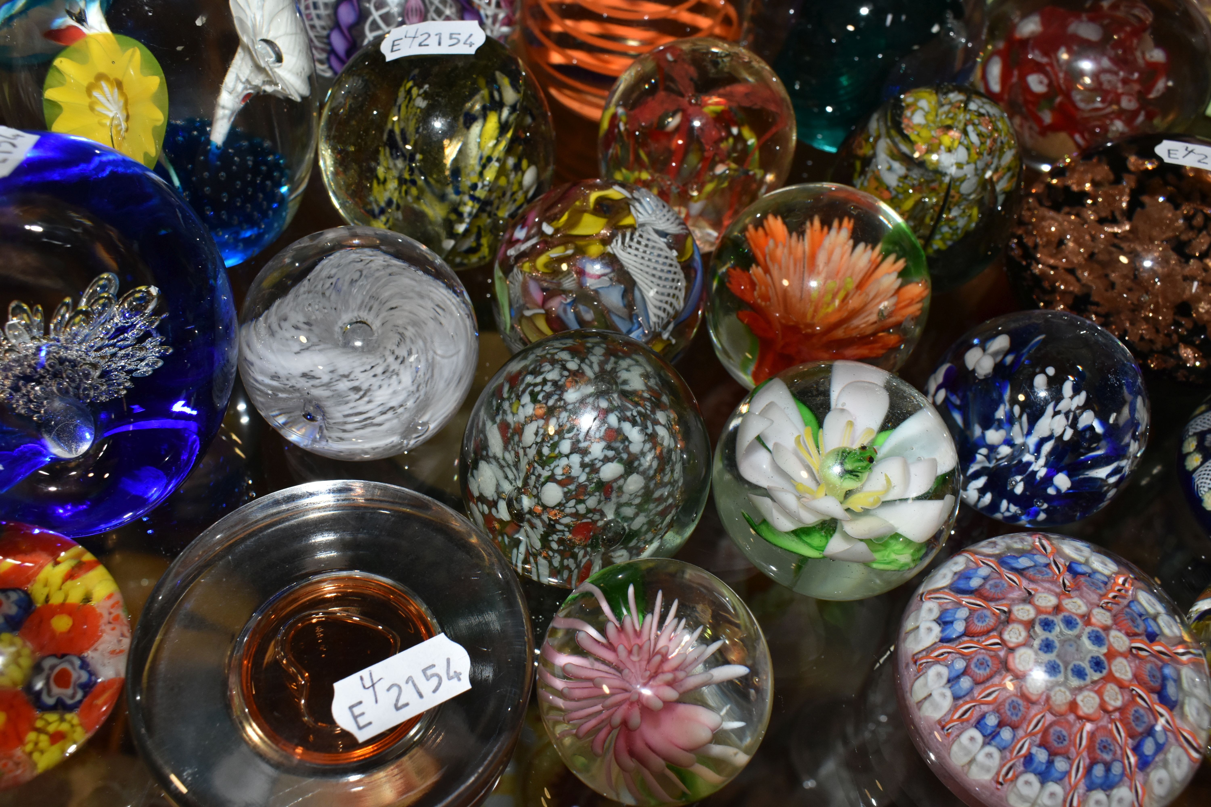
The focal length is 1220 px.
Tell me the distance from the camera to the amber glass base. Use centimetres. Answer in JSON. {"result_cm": 29.6}
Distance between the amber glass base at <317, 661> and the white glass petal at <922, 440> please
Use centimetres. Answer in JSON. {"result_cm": 15.9}
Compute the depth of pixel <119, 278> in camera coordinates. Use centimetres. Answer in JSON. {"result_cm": 29.5}
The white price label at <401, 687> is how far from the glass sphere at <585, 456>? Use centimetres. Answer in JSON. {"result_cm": 7.0}
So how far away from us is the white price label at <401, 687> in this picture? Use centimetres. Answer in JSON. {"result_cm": 28.0}
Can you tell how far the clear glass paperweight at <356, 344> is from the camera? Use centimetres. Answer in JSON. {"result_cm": 32.6}
